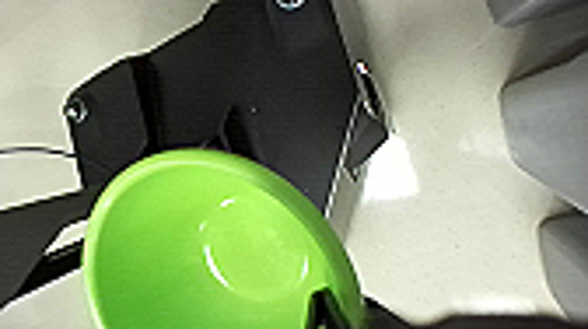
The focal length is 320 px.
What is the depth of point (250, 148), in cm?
54.5
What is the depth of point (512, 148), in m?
0.66
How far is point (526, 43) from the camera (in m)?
0.65
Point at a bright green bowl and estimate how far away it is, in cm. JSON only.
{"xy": [218, 250], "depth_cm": 17.7}
